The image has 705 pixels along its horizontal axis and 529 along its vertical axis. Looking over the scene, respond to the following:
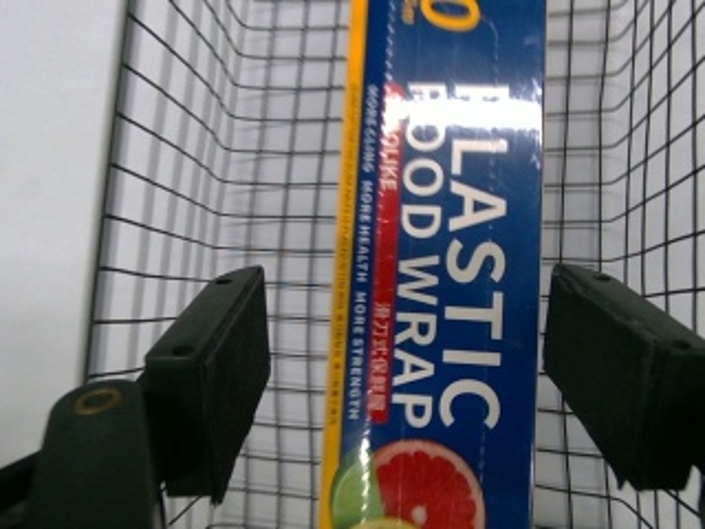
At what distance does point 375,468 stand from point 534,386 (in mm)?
43

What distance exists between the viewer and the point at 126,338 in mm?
197

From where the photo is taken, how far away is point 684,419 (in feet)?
0.21

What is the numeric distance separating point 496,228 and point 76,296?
17.7 centimetres

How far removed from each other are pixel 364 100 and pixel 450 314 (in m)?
0.06

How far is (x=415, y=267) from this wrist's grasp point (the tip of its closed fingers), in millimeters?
9

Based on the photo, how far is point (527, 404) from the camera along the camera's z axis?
111mm

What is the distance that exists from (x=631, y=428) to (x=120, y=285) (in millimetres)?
190

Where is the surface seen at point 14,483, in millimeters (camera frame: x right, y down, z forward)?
(-41, 27, 59)

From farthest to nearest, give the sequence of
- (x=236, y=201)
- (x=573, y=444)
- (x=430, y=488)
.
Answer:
(x=236, y=201), (x=573, y=444), (x=430, y=488)

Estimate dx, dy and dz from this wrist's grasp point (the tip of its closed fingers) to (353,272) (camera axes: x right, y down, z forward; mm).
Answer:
(-12, -5, 9)

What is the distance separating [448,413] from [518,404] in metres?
0.02

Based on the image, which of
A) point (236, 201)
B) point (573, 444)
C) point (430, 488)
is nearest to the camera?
point (430, 488)

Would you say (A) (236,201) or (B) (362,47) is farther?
(A) (236,201)

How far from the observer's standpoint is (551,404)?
162 millimetres

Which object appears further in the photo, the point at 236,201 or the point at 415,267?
the point at 236,201

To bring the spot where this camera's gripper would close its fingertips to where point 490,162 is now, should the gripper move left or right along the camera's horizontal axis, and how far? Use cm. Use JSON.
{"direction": "right", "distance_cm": 2.2}

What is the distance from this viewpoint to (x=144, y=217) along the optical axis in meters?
0.20

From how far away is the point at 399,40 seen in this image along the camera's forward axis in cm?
12.4

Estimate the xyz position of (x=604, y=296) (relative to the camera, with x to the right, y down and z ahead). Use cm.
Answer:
(4.2, 0.5, 7.8)

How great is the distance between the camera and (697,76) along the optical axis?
162mm

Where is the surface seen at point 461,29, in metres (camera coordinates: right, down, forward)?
(0.028, -0.060, 0.121)

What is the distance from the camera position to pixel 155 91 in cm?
20.7

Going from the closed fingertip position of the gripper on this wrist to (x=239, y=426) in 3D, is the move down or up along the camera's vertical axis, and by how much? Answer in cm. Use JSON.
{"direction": "down", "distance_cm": 2.1}

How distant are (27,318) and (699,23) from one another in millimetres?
287

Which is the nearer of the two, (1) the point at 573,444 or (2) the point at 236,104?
(1) the point at 573,444

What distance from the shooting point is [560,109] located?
0.17 metres
